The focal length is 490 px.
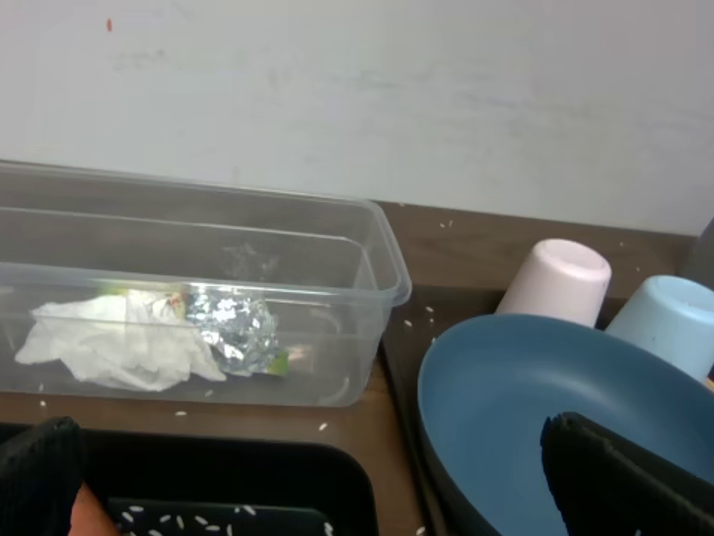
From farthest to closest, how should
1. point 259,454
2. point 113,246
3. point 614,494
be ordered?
point 113,246, point 259,454, point 614,494

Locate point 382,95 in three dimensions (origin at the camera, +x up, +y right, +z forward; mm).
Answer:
(195, 28, 553)

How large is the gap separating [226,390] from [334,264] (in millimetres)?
131

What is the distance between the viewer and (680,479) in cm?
7.1

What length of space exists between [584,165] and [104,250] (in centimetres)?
56.2

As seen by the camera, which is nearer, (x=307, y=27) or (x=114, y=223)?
(x=114, y=223)

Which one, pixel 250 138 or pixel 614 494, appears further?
pixel 250 138

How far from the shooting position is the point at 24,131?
52.4 centimetres

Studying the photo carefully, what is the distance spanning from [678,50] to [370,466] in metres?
0.576

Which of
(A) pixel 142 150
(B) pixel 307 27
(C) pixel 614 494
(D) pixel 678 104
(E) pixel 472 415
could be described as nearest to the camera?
(C) pixel 614 494

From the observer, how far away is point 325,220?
36.1 centimetres

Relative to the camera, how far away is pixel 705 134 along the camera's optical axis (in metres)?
0.628

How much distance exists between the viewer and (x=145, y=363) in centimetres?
27.2

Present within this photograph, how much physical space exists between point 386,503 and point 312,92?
431 millimetres

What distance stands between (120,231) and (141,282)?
0.443ft

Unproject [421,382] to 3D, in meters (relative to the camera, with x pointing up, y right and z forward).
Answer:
(-0.065, 0.036, 0.280)

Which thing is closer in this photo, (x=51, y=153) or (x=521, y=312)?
(x=521, y=312)

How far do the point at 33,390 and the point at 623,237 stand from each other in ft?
2.201

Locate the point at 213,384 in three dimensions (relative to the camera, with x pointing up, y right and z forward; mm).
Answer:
(-70, -87, 289)

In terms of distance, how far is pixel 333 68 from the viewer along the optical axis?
530 mm

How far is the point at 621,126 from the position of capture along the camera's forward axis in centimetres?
60.8

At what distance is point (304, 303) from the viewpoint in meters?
0.257

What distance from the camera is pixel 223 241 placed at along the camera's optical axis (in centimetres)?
36.1
